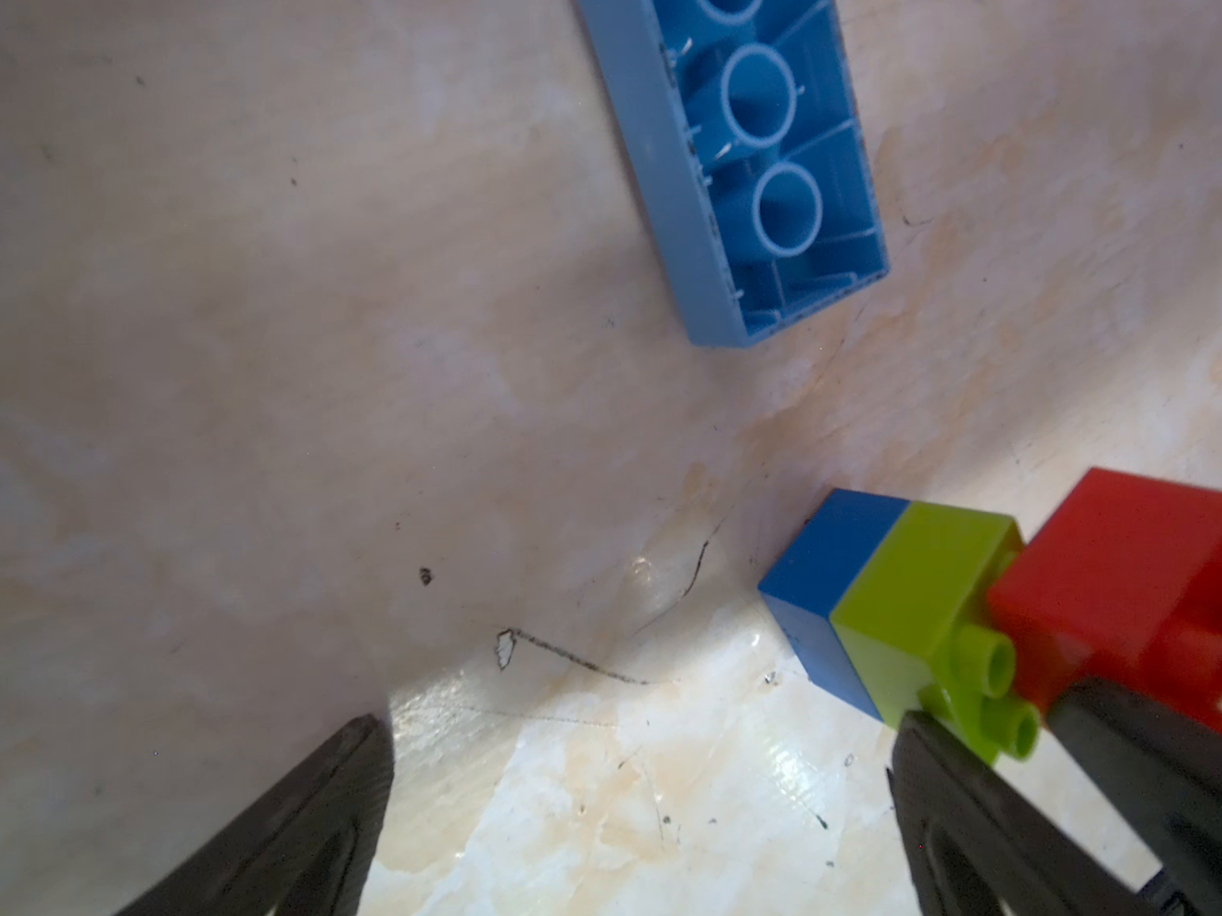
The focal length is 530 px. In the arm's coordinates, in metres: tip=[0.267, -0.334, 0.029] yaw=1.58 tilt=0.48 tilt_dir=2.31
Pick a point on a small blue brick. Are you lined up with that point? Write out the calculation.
Small blue brick: pixel (808, 581)
Going straight down, the gripper lands at: (600, 687)
Offset right in the picture ≈ 0.041 m
Offset up in the picture ≈ 0.021 m
Picture right, in the arm's axes = (cos(yaw), sin(yaw)) = (cos(1.58), sin(1.58)) = (-0.009, 1.000)
Picture up, in the arm's axes = (-sin(yaw), cos(yaw)) = (-1.000, -0.009)
Move = offset right × picture right + offset up × picture up = 0.041 × (-0.009, 1.000) + 0.021 × (-1.000, -0.009) = (-0.021, 0.041) m
New position = tip + move = (0.267, -0.334) + (-0.021, 0.041) = (0.246, -0.293) m
Length of the move = √((-0.021)² + 0.041²) = 0.046 m
Lined up (within 0.02 m)? 0.046 ≥ 0.02, so no
